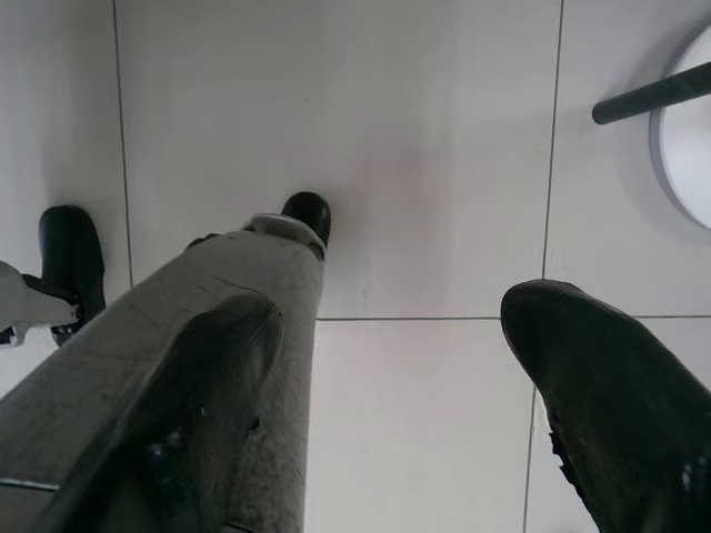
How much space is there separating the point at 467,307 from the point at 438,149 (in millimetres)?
214

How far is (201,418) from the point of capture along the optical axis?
64 mm

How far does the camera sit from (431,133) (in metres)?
0.57

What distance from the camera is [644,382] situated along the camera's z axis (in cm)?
6.3

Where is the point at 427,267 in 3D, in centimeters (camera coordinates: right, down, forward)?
(9.6, 0.8, 60.1)

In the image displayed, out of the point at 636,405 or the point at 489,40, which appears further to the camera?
the point at 489,40

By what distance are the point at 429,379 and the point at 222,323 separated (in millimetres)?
589

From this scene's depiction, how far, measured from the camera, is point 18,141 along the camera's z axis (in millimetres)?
562

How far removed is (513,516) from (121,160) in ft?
2.43

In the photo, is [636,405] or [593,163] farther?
[593,163]

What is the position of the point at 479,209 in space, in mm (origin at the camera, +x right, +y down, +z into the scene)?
(163, -68, 593)

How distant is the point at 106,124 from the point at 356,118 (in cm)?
31.6

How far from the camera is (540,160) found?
1.928 feet

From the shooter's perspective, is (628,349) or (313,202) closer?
(628,349)

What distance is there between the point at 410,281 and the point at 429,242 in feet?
0.19

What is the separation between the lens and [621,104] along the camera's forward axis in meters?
0.53

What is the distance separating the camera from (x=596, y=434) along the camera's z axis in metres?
0.07

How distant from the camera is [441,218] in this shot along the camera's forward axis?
1.940 ft

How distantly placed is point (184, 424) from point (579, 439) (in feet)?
0.20

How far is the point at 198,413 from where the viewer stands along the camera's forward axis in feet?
0.21

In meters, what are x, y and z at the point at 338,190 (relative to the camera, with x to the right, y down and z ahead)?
(-0.022, -0.091, 0.580)
